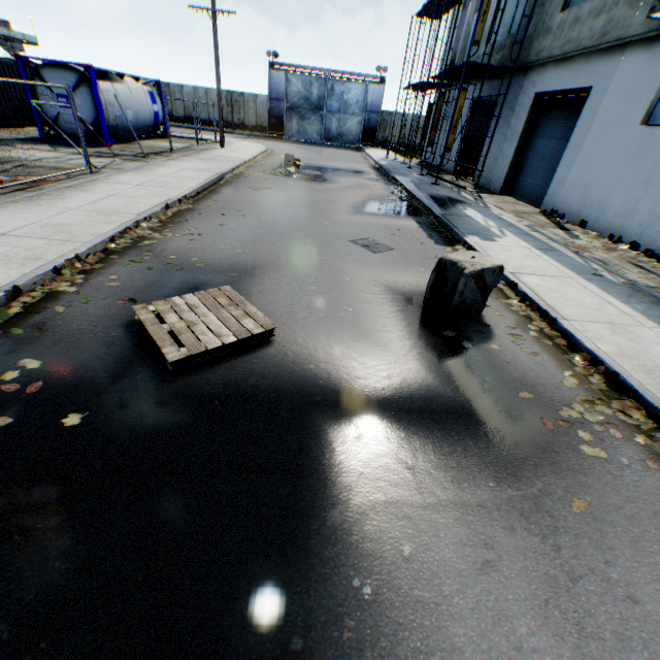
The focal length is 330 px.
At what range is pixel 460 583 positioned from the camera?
214 centimetres

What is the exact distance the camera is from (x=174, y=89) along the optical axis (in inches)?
1298

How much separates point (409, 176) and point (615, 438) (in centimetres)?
1728

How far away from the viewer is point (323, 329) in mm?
4516

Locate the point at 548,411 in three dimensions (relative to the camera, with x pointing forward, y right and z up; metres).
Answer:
(3.60, 2.38, -0.89)

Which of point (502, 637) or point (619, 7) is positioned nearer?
point (502, 637)

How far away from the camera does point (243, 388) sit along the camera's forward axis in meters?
3.41

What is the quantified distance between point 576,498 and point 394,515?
5.18ft

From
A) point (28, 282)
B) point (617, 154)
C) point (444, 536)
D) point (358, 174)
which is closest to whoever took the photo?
point (444, 536)

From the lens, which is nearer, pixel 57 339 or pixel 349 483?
pixel 349 483

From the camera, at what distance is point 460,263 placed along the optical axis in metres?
4.88

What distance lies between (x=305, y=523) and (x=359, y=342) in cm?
239

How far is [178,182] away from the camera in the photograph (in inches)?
415

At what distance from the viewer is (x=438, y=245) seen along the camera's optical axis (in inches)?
329

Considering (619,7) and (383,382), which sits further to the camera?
(619,7)

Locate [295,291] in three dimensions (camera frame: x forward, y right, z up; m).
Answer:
(5.39, -0.56, 0.63)

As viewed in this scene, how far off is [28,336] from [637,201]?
43.6 feet

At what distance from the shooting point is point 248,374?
359 centimetres

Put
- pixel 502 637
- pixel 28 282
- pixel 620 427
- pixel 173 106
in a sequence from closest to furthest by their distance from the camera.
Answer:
pixel 502 637 < pixel 620 427 < pixel 28 282 < pixel 173 106

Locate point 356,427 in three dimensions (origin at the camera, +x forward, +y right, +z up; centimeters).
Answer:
(313, 25, -93)

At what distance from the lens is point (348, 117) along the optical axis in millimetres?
34375

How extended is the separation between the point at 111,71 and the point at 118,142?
2.99 meters

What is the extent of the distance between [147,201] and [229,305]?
5.72 metres
